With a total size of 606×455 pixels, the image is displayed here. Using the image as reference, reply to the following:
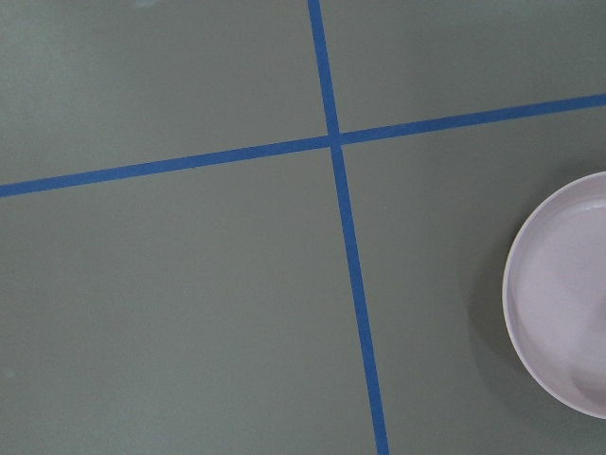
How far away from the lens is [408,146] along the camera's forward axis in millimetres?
382

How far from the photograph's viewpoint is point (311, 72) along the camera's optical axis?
0.383m

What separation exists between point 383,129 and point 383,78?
1.76 inches

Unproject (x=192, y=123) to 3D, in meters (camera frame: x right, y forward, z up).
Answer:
(-0.096, 0.384, 0.092)

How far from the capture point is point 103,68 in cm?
38.5

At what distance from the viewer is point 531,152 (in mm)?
380

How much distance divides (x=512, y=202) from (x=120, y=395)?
379mm

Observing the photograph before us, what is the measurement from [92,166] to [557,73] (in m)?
0.413

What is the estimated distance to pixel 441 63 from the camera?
382mm

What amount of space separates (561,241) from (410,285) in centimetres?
13.3

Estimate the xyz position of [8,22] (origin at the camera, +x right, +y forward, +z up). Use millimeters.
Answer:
(-261, 387, 184)

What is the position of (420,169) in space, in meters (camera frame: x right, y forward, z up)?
(0.102, 0.381, 0.052)

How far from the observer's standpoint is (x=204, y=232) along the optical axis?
38.3 centimetres

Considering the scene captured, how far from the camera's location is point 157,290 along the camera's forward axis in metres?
0.382

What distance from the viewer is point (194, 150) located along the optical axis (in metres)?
0.384

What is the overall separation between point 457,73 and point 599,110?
0.418 feet

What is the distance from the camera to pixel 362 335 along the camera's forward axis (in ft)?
1.246

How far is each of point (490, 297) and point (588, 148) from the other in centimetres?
15.4
